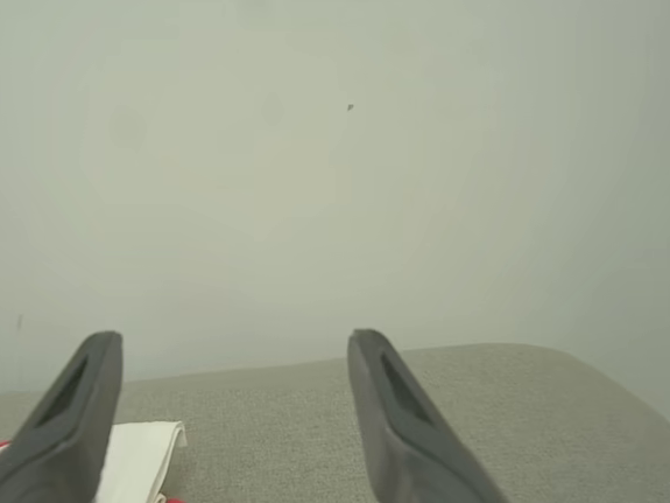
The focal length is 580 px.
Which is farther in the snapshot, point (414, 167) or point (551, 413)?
point (414, 167)

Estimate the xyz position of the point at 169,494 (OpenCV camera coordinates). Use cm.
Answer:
(-9.6, 14.2, 31.7)

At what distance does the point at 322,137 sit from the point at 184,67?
152mm

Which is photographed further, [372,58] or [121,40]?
[372,58]

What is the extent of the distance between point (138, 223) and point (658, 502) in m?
0.48

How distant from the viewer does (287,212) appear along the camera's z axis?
0.61 metres

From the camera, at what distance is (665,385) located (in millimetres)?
794

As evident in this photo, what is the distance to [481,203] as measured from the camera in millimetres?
657

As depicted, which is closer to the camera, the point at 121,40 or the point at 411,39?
the point at 121,40

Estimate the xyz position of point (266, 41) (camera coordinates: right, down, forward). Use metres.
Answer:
(-0.067, -0.201, 0.556)

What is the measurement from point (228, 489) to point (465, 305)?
16.92 inches

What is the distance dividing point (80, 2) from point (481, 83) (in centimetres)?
39.8

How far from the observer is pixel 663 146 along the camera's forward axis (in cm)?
68.6

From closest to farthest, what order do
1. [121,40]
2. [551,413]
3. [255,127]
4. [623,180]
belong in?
[551,413] → [121,40] → [255,127] → [623,180]

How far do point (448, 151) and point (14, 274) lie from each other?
1.556 feet

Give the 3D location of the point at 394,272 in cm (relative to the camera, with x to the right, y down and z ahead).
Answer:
(6.4, 2.4, 65.7)

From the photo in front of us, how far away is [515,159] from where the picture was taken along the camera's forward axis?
0.65 m

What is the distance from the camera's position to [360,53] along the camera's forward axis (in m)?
0.58

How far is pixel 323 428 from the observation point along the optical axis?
387mm

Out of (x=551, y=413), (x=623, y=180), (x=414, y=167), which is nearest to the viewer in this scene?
(x=551, y=413)

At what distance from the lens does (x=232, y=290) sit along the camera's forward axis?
2.031 ft

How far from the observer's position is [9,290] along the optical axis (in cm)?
56.3
